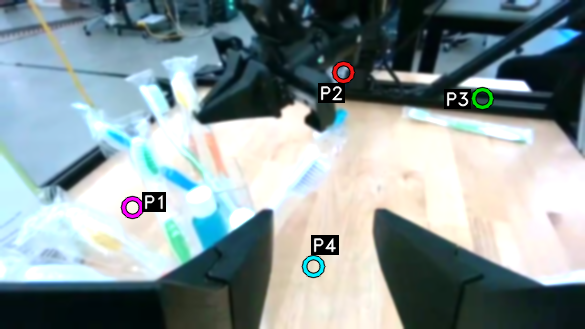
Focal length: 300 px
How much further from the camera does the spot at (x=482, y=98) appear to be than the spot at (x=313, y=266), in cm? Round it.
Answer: 27
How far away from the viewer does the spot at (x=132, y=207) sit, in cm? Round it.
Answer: 39
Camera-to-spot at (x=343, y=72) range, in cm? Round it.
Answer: 64
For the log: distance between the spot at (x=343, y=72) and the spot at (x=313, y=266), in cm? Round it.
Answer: 45
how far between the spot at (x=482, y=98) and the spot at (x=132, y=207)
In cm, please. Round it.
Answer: 66
